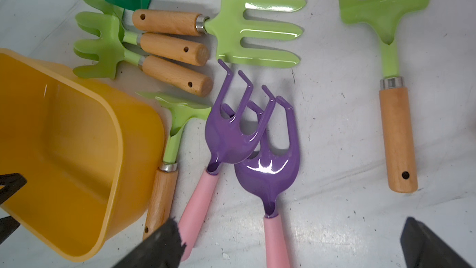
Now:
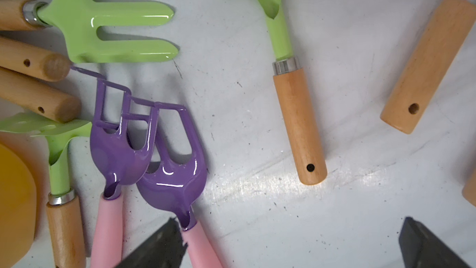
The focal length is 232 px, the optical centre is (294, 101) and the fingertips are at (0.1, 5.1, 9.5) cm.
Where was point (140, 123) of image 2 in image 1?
[251, 115]
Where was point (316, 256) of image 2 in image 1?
out of view
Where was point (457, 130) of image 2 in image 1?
out of view
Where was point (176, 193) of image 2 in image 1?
[268, 182]
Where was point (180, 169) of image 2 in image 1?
[275, 161]
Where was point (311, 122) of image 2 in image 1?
[409, 134]
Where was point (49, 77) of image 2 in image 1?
[197, 61]
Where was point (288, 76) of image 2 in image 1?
[396, 90]
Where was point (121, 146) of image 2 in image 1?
[232, 130]
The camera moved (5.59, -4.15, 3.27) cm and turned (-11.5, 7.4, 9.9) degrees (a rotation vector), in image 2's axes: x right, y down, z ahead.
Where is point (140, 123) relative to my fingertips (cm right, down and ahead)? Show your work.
Same point in image 1: (251, 115)
Lens distortion: small
Corrected for the turn = (251, 115) rotated by (11.5, -7.4, -9.9) degrees = (218, 78)
Disparity in x = 218 - 140 = 78 px
Pixels from centre = 218 - 294 = -76 px
Depth = (focal length × move right - pixels from centre × move ahead) / disparity = (232 × 5.59 - (-76) × 3.27) / 78 = (1296.88 - (-248.52)) / 78 = 1545.4 / 78 = 19.8 cm
Right of the camera ≈ -13.0 cm
Down from the camera ≈ 1.7 cm
Offset = (right, down, depth) - fingertips = (-13.0, 1.7, 19.8) - (0.1, 5.1, 9.5) = (-13.1, -3.4, 10.3) cm
Between the fingers? no
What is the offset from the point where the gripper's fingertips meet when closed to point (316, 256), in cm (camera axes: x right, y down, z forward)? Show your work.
Same point in image 1: out of view, so can't triangulate
Estimated depth ≈ 21.0 cm
Right of the camera ≈ 2.1 cm
Down from the camera ≈ 13.1 cm
Offset = (right, down, depth) - fingertips = (2.1, 13.1, 21.0) - (0.1, 5.1, 9.5) = (2.0, 8.0, 11.5) cm
Between the fingers? no
